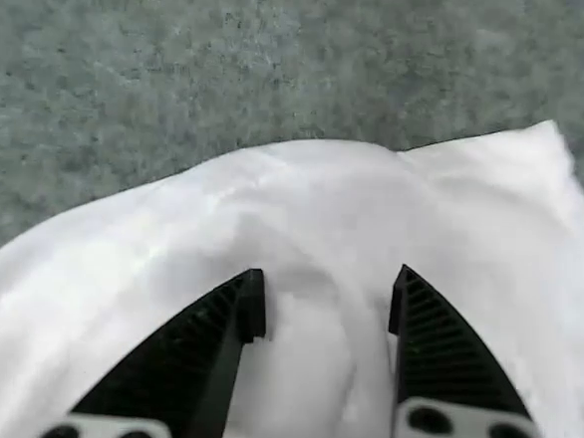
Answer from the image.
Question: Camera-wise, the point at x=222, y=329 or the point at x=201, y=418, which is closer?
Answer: point at x=201, y=418

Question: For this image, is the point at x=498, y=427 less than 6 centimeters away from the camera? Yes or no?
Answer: No.

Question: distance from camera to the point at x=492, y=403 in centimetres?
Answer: 8.4

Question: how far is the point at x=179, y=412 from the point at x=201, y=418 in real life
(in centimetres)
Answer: 0.5

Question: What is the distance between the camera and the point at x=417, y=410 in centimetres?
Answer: 7.9

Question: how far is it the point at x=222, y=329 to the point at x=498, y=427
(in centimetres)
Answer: 5.9

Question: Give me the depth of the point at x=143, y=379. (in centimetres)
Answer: 8.9

